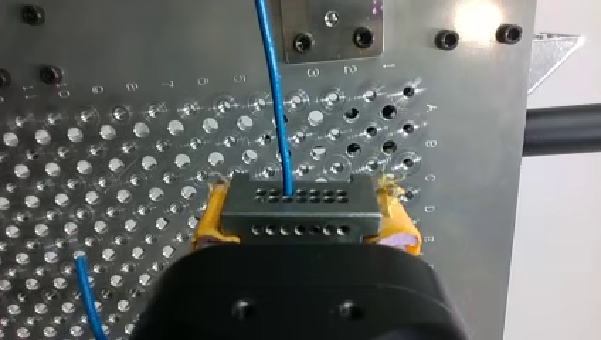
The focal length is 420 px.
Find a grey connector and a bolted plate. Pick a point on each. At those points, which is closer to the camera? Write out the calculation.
Grey connector: at (298, 213), depth: about 11.2 cm
Bolted plate: at (330, 27), depth: about 21.5 cm
Depths: 11.2 < 21.5
Answer: grey connector
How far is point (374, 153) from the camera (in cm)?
24.2
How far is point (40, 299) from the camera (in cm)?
29.4
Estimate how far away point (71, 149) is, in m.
0.25
